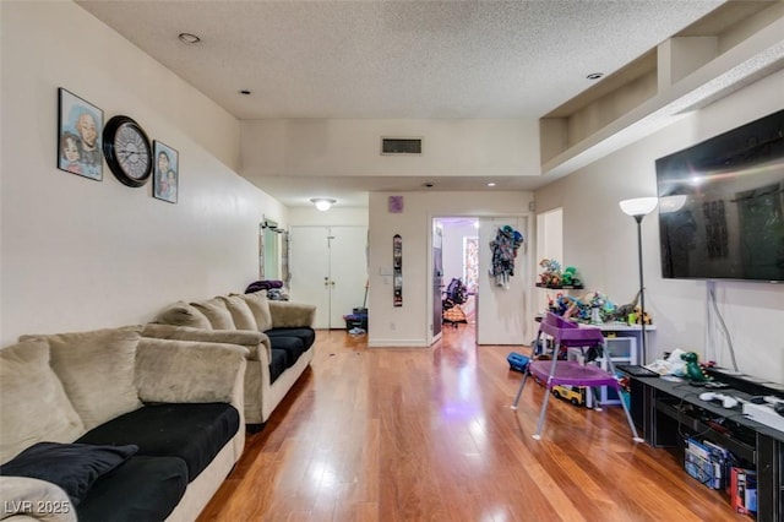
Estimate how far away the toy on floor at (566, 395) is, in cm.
335.2
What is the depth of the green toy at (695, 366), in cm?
246.5
